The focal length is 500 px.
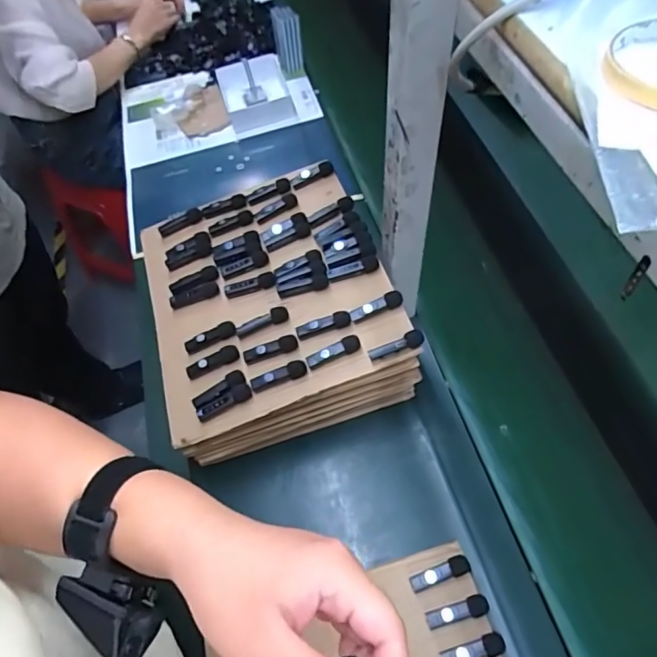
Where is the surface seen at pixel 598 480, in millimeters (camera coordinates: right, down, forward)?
(382, 215, 715)

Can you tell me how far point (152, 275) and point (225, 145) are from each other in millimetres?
424

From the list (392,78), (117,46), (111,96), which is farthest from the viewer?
(111,96)

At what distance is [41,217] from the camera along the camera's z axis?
6.112 feet

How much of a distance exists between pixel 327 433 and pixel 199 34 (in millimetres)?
949

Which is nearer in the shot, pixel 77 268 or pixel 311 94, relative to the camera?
pixel 311 94

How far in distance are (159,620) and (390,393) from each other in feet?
1.309

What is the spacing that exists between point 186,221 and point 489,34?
1.637 ft

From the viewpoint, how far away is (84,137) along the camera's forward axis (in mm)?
1212

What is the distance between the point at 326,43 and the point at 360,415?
137.4cm

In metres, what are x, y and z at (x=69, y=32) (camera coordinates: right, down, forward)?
(-0.597, -0.684, 1.165)

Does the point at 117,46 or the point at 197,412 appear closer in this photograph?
the point at 197,412

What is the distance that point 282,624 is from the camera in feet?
0.734

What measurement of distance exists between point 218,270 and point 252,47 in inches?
27.13

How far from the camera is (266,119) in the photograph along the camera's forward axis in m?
0.987

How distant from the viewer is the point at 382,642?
0.226 meters

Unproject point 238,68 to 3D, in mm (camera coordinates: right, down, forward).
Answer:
(-184, -531, 1030)

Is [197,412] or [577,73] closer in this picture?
[577,73]

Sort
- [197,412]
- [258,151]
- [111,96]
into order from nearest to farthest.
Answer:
[197,412]
[258,151]
[111,96]

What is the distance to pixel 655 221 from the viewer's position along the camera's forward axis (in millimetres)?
223

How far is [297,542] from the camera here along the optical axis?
9.68 inches

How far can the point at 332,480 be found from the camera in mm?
631

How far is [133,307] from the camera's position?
1.633 m
